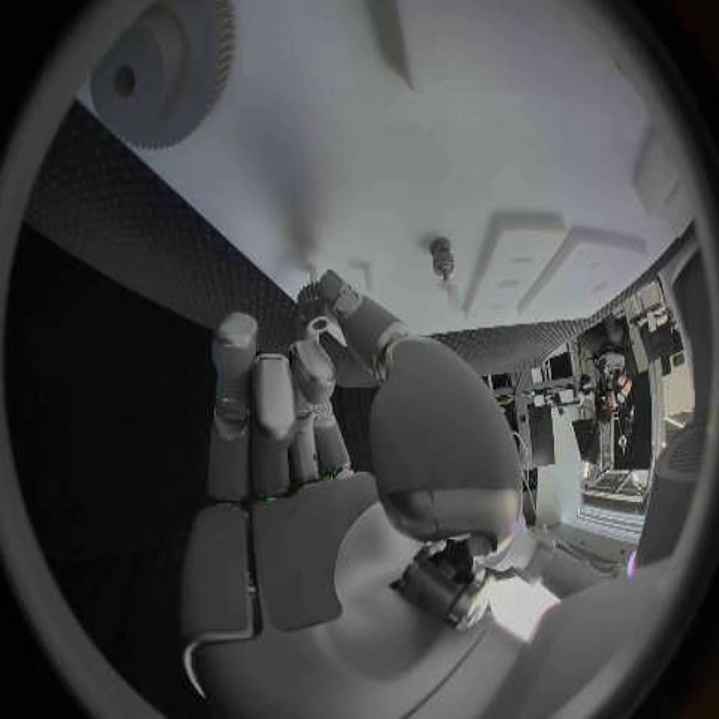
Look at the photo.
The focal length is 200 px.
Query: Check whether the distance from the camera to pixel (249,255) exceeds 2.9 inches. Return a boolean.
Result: true
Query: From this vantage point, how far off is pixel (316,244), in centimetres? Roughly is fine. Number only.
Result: 12
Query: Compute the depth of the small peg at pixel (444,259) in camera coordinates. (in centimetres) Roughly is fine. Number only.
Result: 11
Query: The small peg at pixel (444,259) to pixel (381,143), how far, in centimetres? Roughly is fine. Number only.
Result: 7
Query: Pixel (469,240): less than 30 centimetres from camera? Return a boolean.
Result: true
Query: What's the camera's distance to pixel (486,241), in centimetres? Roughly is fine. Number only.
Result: 11
